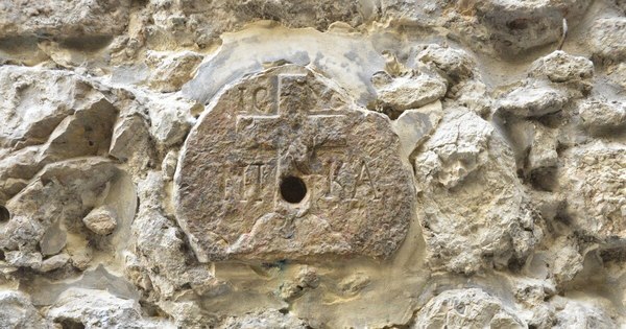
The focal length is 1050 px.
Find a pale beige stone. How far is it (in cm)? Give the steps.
Position in the image: (291, 174)
Edges: (181, 166), (412, 187)
Size in pixels = sqrt((412 - 181)^2 + (187 - 166)^2) = 232 px
Physical size: about 40.0 cm
Depth = focal length * physical size / size in pixels = 1050 * 40.0 / 232 = 181.0 cm
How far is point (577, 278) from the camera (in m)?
1.918
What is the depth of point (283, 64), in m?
1.917
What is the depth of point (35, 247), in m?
1.866
